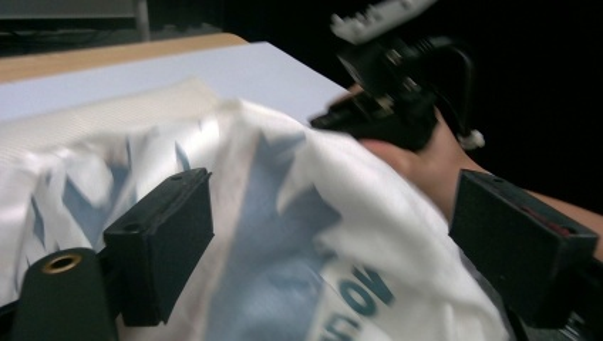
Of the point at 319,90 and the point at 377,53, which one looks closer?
the point at 377,53

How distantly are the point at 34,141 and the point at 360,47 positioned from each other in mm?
305

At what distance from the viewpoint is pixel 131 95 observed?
36.9 cm

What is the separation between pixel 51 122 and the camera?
0.30 meters

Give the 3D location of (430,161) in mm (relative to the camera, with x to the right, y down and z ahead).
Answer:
(87, -7, 210)

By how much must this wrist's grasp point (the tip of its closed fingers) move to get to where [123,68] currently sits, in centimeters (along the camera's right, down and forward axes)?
(-25.2, -14.6, 30.2)

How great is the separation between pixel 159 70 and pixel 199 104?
0.10 m

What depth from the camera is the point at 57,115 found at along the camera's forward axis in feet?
1.03

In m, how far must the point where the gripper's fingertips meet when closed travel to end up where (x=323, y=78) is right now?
0.48

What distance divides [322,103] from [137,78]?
0.26 metres

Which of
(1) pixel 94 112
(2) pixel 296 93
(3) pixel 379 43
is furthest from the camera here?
(2) pixel 296 93

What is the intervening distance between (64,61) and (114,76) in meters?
0.07

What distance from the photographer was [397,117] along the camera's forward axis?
0.20m

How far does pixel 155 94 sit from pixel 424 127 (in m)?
0.33

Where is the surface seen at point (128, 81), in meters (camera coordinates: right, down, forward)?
(-0.224, -0.116, 0.397)

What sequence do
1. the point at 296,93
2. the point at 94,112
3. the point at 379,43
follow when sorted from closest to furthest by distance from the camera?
1. the point at 379,43
2. the point at 94,112
3. the point at 296,93

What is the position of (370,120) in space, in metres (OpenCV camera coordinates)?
(0.047, -0.034, 0.209)

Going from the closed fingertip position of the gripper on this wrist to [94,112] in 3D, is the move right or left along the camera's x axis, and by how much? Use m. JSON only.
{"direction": "left", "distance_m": 0.234}

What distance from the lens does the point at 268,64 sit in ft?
1.77

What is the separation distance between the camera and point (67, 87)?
35.8 cm

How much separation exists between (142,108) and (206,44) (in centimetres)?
23.7

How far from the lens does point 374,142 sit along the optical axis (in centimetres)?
20.6

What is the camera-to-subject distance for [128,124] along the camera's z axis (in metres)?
0.33

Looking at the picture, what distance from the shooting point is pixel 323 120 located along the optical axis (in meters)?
0.23

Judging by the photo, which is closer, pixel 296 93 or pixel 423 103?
pixel 423 103
